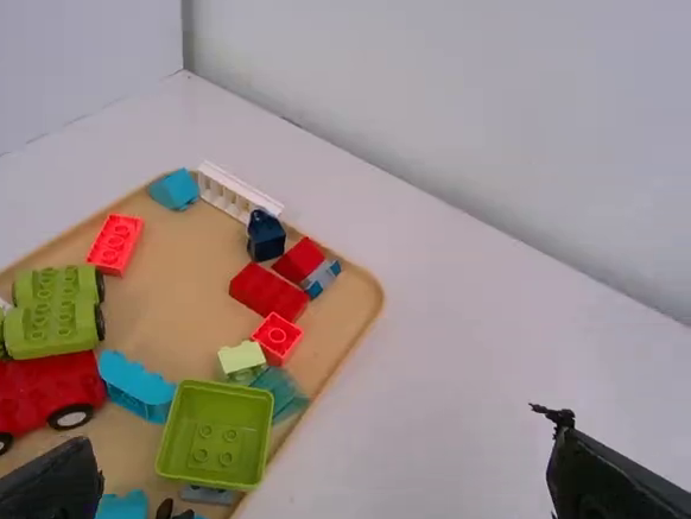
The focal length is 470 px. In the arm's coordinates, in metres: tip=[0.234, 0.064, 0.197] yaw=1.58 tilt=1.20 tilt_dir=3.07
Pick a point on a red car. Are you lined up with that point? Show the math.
Red car: at (17, 404)
Spot straight below the gripper: below the image
Gap right in the image ≈ -0.154 m
Gap up in the image ≈ 0.103 m
Image right, in the arm's axes = (cos(yaw), sin(yaw)) = (cos(1.58), sin(1.58)) = (-0.009, 1.000)
Image up, in the arm's axes = (-sin(yaw), cos(yaw)) = (-1.000, -0.009)
Move = gap right × image right + gap up × image up = -0.154 × (-0.009, 1.000) + 0.103 × (-1.000, -0.009) = (-0.102, -0.155) m
Target = tip + move = (0.234, 0.064) + (-0.102, -0.155) = (0.132, -0.091) m
Length of the move = √((-0.102)² + (-0.155)²) = 0.186 m
Lined up (within 0.02 m)? 0.186 ≥ 0.02, so no
